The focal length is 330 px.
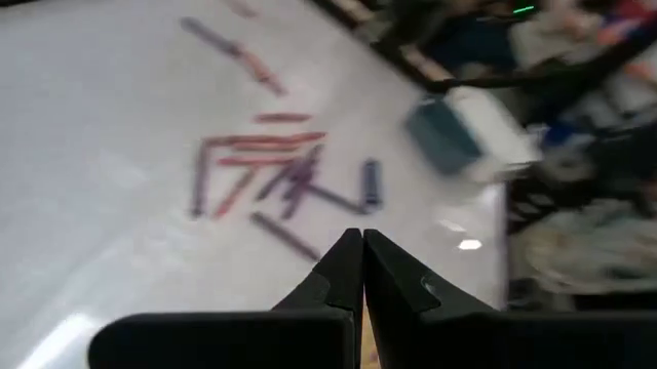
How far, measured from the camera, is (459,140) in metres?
0.595

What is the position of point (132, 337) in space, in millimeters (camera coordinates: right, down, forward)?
(-22, 17, 36)

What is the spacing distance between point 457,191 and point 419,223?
15.5 centimetres

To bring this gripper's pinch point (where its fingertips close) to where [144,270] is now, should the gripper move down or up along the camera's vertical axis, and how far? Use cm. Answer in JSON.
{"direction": "down", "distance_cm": 4.9}

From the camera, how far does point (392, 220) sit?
465 mm

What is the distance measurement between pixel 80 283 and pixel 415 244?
374 mm

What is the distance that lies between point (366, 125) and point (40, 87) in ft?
1.371

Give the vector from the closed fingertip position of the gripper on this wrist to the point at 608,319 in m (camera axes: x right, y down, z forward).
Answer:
(0.019, -0.005, -0.075)

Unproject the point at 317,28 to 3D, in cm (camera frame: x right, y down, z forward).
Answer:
(-2.5, -31.3, 65.3)

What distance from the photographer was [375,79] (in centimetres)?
66.3

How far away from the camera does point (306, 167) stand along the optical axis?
43.0cm

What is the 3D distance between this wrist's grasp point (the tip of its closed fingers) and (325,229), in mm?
286

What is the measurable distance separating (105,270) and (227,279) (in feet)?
0.309

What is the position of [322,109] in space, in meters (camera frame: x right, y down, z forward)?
(-0.012, -0.121, 0.518)

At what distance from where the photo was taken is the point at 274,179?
0.392 m

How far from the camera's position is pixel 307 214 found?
1.278 feet

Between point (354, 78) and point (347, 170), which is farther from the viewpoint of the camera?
point (354, 78)

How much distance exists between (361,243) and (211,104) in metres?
0.367

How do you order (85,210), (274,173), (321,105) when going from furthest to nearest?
(321,105) → (274,173) → (85,210)

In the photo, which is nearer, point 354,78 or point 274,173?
point 274,173

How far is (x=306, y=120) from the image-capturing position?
19.00 inches

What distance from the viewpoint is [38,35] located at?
1.091 feet

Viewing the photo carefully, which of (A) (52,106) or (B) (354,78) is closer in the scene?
(A) (52,106)

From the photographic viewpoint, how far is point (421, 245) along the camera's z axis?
0.470 meters

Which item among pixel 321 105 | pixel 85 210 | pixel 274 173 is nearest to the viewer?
pixel 85 210

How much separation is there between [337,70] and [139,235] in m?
0.447

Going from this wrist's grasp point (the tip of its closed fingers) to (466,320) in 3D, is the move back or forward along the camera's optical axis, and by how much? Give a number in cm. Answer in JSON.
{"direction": "back", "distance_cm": 6.9}
